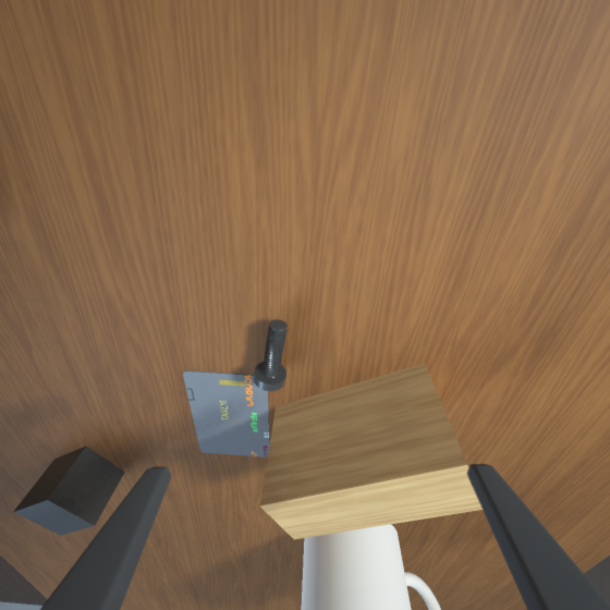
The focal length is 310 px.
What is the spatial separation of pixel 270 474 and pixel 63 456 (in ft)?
0.65

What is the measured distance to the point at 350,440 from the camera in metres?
0.16

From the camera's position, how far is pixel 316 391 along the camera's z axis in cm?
19.8

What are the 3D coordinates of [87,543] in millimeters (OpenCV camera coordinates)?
(-241, 264, 340)

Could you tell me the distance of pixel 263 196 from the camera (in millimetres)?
136

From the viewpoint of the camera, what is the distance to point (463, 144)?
12.2 cm

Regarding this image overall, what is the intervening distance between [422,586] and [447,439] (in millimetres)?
241

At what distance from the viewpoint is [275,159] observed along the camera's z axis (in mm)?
128

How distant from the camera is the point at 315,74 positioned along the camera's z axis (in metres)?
0.11

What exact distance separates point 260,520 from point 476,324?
269 millimetres

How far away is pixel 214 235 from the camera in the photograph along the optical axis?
0.481ft

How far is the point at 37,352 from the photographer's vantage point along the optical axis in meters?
0.19

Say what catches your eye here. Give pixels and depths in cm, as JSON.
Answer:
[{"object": "card", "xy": [229, 413], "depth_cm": 21.2}, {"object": "block", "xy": [365, 458], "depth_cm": 15.0}, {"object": "bolt", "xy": [273, 352], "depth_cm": 16.5}]

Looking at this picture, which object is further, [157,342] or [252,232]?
[157,342]

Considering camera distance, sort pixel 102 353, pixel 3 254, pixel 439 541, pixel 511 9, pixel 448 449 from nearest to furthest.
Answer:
pixel 511 9 < pixel 448 449 < pixel 3 254 < pixel 102 353 < pixel 439 541

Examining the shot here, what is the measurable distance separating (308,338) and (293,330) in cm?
1.0

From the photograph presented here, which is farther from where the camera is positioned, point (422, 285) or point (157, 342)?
point (157, 342)

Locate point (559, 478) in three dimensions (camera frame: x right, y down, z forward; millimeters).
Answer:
(195, 133, 235)
